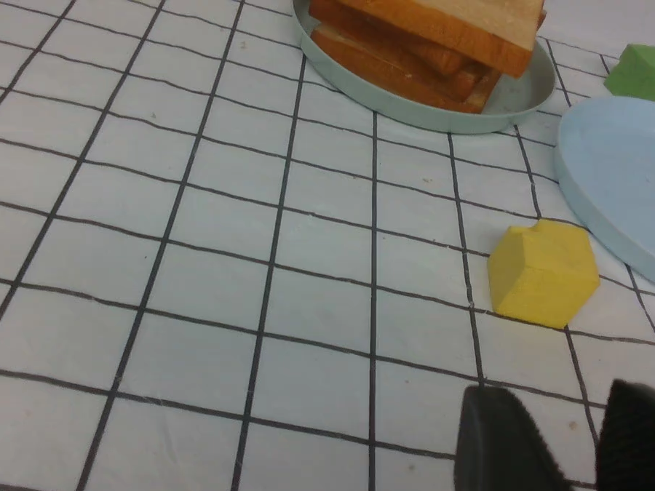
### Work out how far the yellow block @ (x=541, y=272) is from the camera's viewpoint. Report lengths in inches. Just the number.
11.6

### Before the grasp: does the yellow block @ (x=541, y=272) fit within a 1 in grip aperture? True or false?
false

